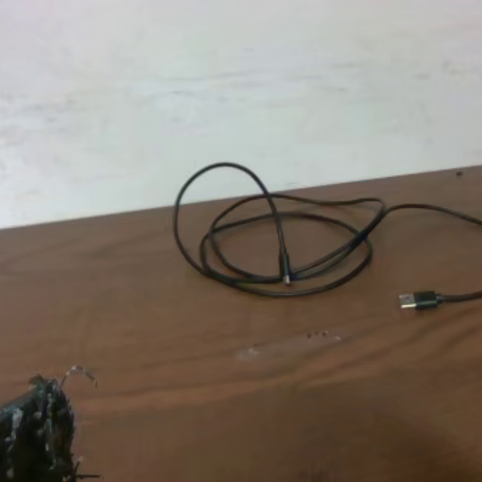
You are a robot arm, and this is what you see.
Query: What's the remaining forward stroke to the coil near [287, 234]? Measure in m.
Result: 0.410
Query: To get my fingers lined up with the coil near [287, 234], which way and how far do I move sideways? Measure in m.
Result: 0.012 to the left
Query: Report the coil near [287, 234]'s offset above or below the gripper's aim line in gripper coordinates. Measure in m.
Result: 0.124 down
